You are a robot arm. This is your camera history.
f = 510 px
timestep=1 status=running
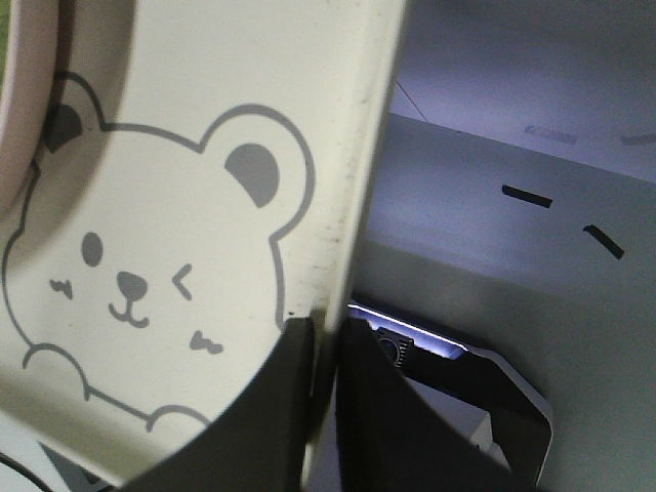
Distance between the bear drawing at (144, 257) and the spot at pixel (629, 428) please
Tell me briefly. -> About 1.173 metres, straight-line.
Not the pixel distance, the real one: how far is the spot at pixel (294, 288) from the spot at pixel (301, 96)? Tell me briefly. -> It's about 0.046 metres.
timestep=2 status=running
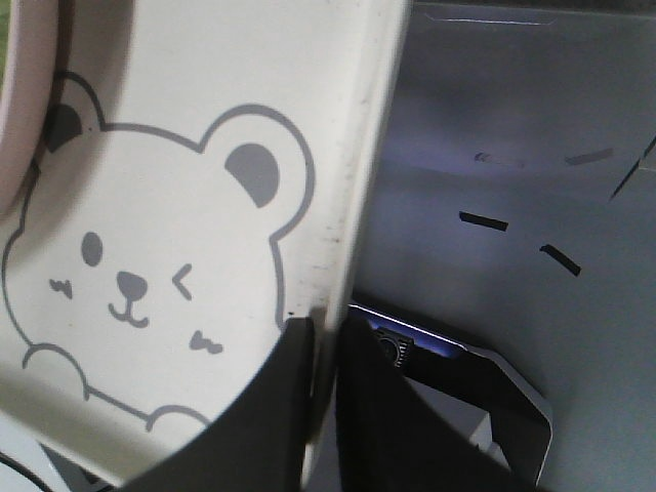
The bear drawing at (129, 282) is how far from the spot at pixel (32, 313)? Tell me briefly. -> roughly 0.041 metres
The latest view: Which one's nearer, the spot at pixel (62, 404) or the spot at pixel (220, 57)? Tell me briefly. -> The spot at pixel (220, 57), by the look of it.
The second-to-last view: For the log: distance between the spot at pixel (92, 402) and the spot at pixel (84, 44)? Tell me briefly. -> Roughly 0.103 metres in a straight line.
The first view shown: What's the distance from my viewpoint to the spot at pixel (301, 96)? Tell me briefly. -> That's 0.119 metres.
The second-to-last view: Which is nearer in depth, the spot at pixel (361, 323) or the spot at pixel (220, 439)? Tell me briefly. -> Going with the spot at pixel (220, 439).
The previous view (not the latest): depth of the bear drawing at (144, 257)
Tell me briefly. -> I'd estimate 0.140 metres.
